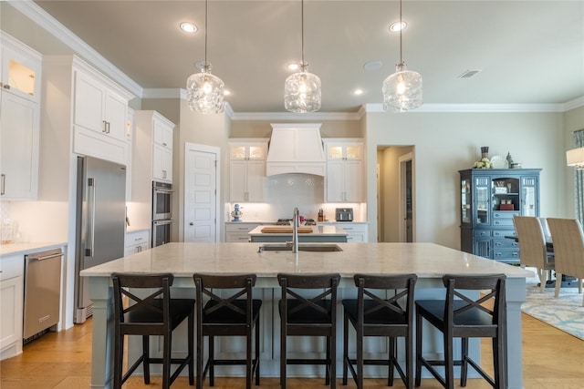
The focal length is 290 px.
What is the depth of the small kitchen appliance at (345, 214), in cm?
587.1
